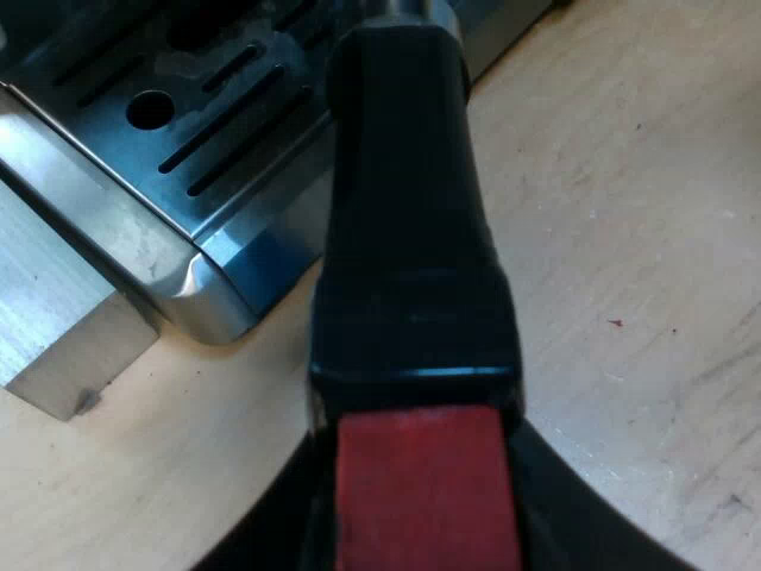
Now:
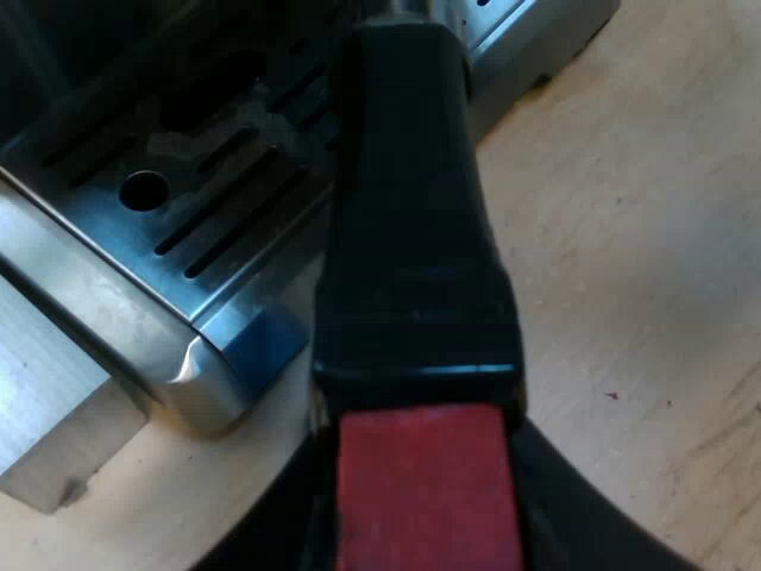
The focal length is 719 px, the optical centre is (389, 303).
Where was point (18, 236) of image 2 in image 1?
[28, 152]
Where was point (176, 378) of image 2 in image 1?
[179, 294]
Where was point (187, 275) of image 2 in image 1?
[189, 193]
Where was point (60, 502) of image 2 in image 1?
[75, 410]
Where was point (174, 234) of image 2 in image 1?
[178, 153]
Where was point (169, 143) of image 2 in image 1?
[175, 62]
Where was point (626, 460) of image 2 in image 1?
[626, 387]
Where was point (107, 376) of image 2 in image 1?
[113, 290]
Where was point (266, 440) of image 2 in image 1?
[272, 359]
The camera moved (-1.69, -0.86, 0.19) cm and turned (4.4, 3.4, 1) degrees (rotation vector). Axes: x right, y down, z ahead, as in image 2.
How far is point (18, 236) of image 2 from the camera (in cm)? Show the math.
Match in image 1: (28, 152)
Lens distortion: small
Without the rotation = (28, 152) rotated by (-4.4, -3.4, -1) degrees = (-24, 212)
Parallax in x = -24 - 18 = -42 px
Pixels from centre = -24 - 389 = -413 px
Depth = (focal length · move right - pixels from centre · move ahead) / parallax = (719 · (-1.69) - (-413) · 0.19) / (-42) = (-1215.11 - (-78.47)) / (-42) = -1136.64 / (-42) = 27.1 cm
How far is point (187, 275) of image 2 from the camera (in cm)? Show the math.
Match in image 1: (189, 193)
Lens distortion: small
Without the rotation = (189, 193) rotated by (-4.4, -3.4, -1) degrees = (143, 251)
Parallax in x = 143 - 187 = -44 px
Pixels from centre = 143 - 389 = -246 px
Depth = (focal length · move right - pixels from centre · move ahead) / parallax = (719 · (-1.69) - (-246) · 0.19) / (-44) = (-1215.11 - (-46.74)) / (-44) = -1168.37 / (-44) = 26.6 cm
